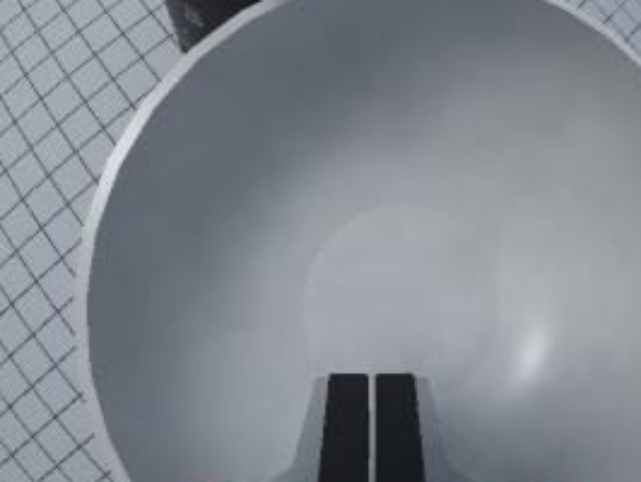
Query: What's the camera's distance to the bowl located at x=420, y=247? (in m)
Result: That's 0.173 metres.
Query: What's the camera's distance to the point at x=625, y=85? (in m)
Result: That's 0.126 metres.
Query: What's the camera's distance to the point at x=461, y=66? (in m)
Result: That's 0.146 metres.
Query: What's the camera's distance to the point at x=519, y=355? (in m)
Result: That's 0.170 metres.
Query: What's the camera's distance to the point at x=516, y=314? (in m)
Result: That's 0.173 metres.
